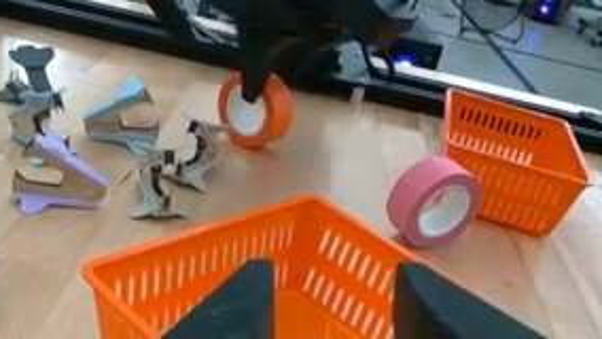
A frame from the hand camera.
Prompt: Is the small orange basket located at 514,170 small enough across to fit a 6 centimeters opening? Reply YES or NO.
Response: NO

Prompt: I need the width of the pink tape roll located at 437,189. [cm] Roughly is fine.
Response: 6 centimeters

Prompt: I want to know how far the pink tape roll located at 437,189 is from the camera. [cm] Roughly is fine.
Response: 45 centimeters

